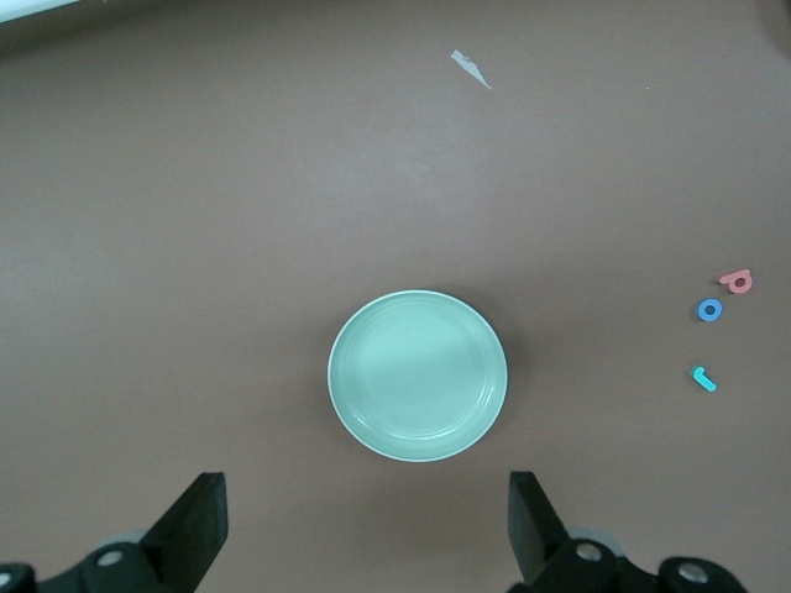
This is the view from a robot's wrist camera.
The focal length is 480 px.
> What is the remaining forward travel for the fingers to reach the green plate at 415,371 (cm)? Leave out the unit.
38.1
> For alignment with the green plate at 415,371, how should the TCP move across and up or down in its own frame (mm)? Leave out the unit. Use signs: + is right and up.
+28, -50
